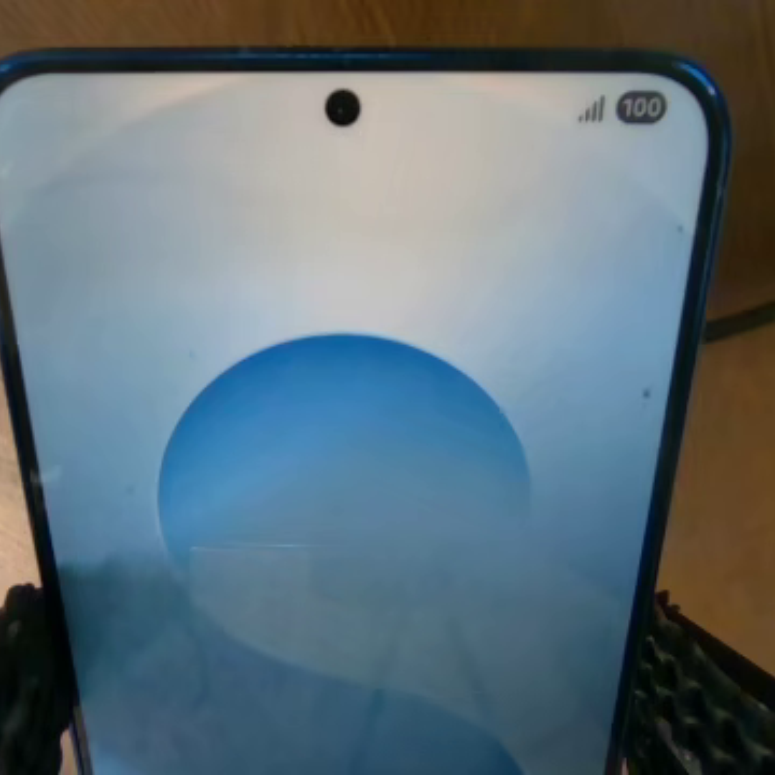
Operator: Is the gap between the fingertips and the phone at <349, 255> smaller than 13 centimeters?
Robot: Yes
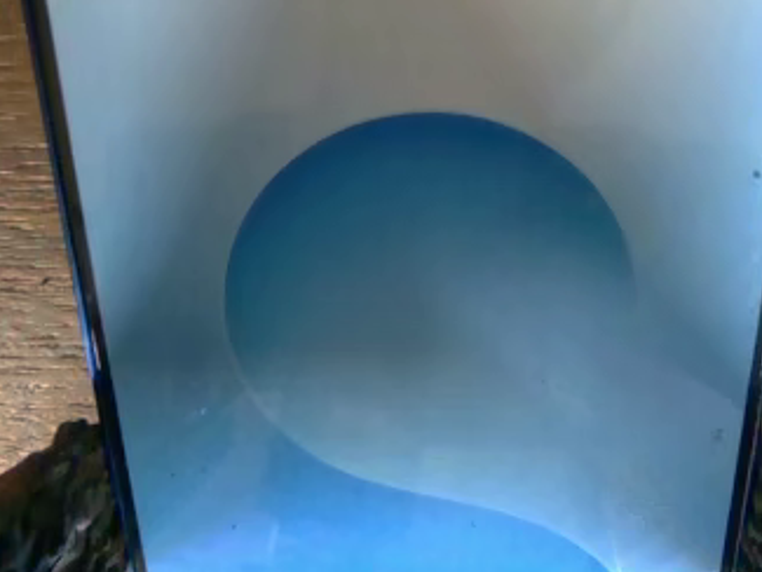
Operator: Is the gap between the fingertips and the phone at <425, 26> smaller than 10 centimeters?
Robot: Yes
